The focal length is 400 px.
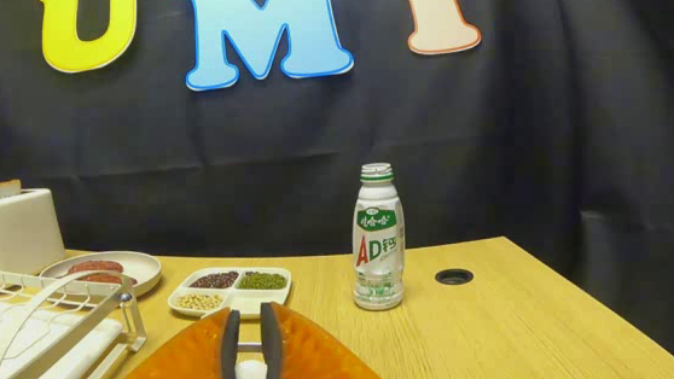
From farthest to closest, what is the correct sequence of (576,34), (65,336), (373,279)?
1. (576,34)
2. (373,279)
3. (65,336)

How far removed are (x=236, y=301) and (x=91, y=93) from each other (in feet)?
1.983

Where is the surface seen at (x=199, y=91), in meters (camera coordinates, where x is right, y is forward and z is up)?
(-0.267, 0.726, 0.223)

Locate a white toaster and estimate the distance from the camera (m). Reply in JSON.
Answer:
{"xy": [3, 229], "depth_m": 0.449}

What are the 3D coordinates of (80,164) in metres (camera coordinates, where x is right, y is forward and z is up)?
(-0.545, 0.719, 0.051)

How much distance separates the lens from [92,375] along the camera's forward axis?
0.269m

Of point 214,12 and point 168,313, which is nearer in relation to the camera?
point 168,313

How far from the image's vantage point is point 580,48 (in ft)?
2.226

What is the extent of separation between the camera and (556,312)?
38.2 centimetres

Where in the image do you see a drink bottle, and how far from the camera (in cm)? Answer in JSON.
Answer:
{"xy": [378, 239], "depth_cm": 43.8}

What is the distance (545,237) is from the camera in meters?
0.782

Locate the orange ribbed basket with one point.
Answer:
[317, 378]

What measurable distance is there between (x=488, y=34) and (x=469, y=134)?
0.828ft

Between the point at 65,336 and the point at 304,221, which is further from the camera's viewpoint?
the point at 304,221

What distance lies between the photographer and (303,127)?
75.7 centimetres

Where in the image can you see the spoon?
(250, 374)

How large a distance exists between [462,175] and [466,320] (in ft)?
1.432

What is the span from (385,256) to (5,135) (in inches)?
34.93

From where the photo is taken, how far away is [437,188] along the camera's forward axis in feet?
2.574

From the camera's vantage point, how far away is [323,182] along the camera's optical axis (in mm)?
774

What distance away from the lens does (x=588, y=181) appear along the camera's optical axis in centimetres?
71.2
